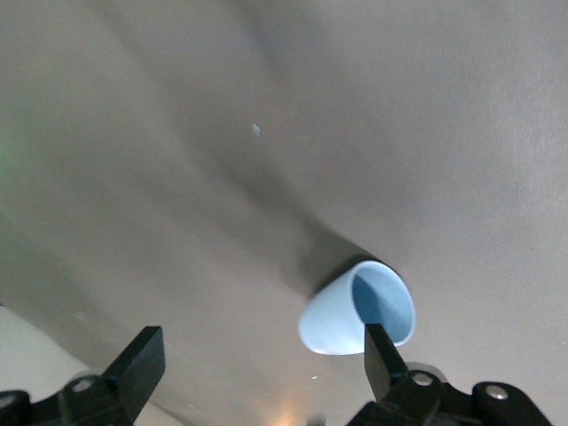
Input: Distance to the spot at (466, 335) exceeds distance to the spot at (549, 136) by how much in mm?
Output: 144 mm
